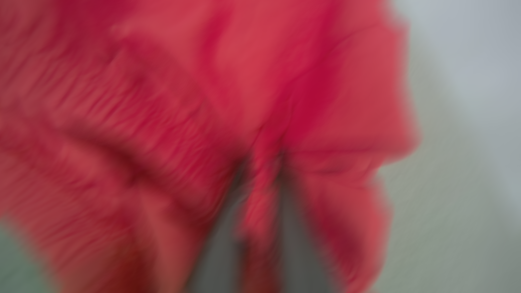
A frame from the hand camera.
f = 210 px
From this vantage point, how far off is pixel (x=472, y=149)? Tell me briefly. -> Around 0.222 m.
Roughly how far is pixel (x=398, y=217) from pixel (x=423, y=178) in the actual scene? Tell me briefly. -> 0.046 m
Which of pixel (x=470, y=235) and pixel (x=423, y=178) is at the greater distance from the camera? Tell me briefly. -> Looks like pixel (x=470, y=235).
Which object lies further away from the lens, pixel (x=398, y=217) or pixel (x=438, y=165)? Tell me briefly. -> Pixel (x=438, y=165), by depth.
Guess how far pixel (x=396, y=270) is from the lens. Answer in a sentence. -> I'd say 0.138 m.
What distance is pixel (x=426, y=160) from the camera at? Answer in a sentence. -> That's 0.169 m.
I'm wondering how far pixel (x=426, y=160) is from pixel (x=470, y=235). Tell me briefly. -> approx 0.104 m
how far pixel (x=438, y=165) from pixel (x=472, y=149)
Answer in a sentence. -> I'd say 0.095 m.
